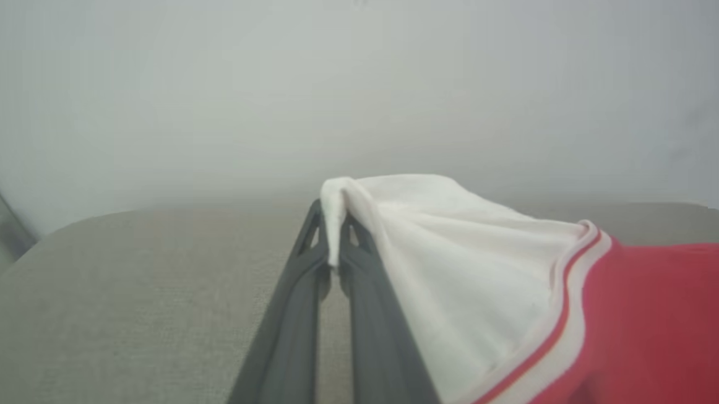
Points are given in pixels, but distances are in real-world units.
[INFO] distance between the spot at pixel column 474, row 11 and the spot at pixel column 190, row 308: 52.8 centimetres.
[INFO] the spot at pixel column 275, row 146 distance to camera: 52.7 centimetres.
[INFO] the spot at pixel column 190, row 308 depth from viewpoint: 28.3 centimetres.
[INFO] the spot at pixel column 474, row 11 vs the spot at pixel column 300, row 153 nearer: The spot at pixel column 474, row 11.
